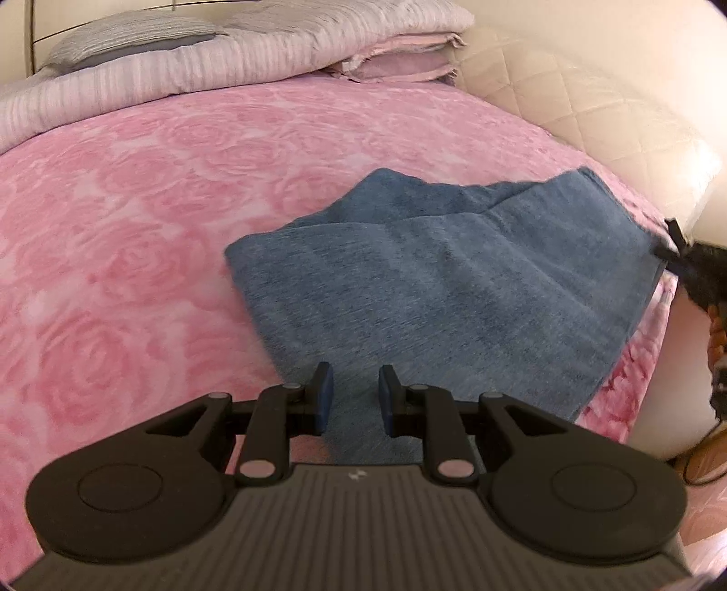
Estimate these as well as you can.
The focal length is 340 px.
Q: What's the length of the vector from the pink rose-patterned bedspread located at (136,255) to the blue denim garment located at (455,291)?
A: 250 mm
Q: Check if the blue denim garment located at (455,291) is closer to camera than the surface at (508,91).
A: Yes
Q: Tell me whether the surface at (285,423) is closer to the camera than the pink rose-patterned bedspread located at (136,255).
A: Yes
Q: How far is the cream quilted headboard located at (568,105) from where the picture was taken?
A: 696 mm
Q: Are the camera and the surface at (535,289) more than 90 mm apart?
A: Yes
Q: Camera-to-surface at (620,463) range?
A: 49 mm
